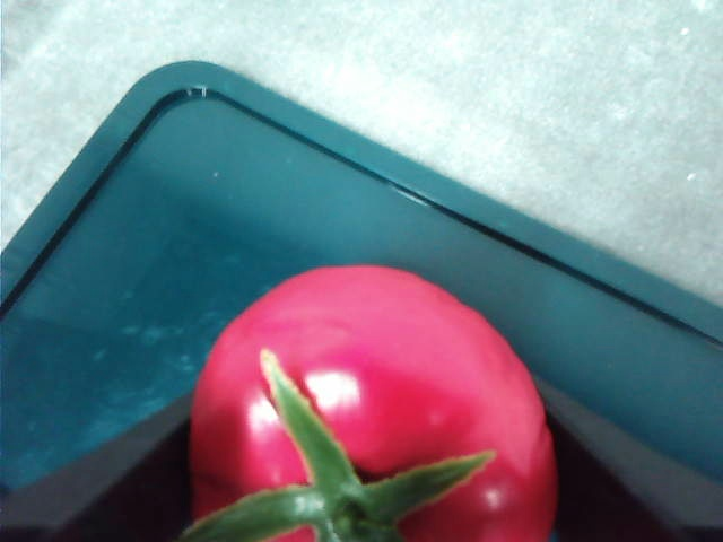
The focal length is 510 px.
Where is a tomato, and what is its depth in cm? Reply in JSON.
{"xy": [410, 377], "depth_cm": 8.4}
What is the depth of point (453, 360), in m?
0.088
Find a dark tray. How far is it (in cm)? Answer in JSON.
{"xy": [211, 191], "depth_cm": 17.5}
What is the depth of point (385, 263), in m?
0.164
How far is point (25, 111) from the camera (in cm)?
19.2
